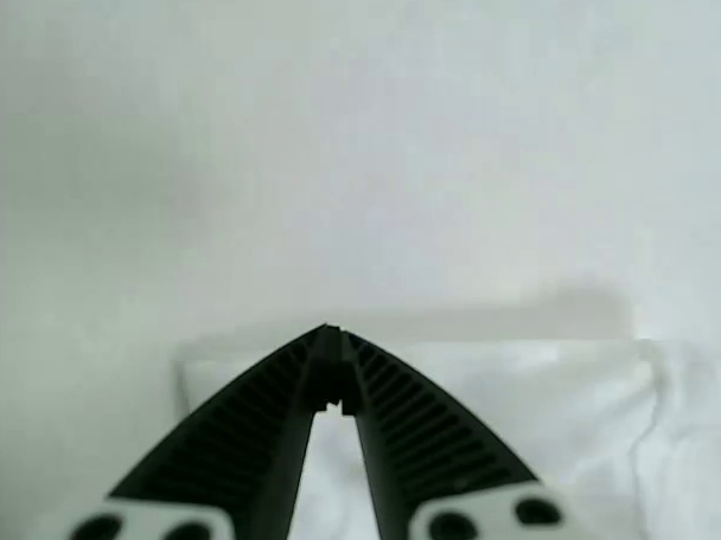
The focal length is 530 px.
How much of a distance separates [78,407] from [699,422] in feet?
0.76

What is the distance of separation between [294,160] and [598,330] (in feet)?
0.42

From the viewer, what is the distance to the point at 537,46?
187mm

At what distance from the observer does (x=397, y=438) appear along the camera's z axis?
0.300 feet

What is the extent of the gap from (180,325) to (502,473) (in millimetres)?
132

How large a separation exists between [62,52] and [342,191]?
0.10m

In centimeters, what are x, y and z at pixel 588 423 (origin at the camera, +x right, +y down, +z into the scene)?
(8.8, 5.9, 20.6)

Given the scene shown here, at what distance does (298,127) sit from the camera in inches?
7.14

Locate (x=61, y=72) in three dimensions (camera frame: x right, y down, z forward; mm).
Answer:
(-95, -63, 171)

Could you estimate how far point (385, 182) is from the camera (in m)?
0.19

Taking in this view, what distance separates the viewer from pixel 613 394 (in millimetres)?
206

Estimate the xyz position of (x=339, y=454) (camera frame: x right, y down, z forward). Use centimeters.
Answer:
(-0.8, 6.7, 19.6)

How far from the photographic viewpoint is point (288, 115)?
18.1cm

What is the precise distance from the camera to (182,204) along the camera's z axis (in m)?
0.18

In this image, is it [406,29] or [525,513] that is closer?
[525,513]

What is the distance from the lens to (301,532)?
197 mm

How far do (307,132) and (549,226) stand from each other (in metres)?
0.09

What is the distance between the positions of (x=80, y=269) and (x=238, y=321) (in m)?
0.05

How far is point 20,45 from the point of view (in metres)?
0.17
